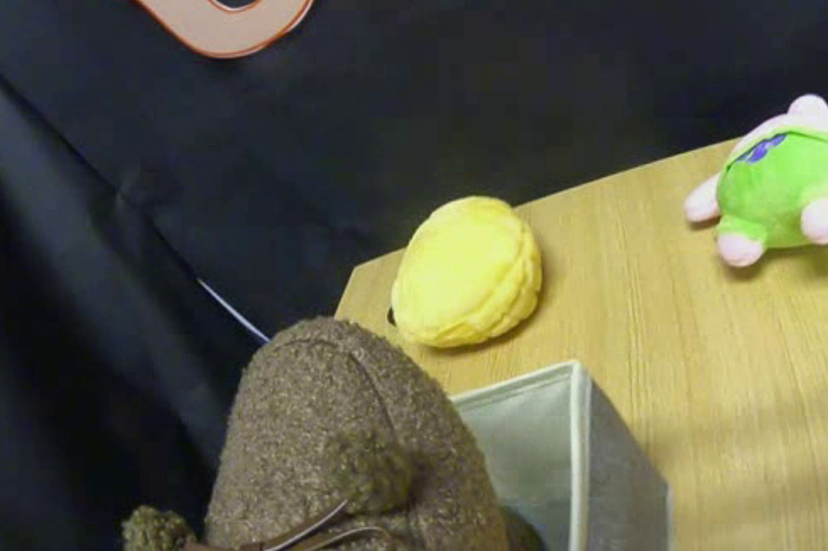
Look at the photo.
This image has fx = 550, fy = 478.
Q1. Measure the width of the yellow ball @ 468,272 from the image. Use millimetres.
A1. around 139 millimetres

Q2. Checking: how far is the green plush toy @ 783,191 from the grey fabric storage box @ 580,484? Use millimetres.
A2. around 301 millimetres

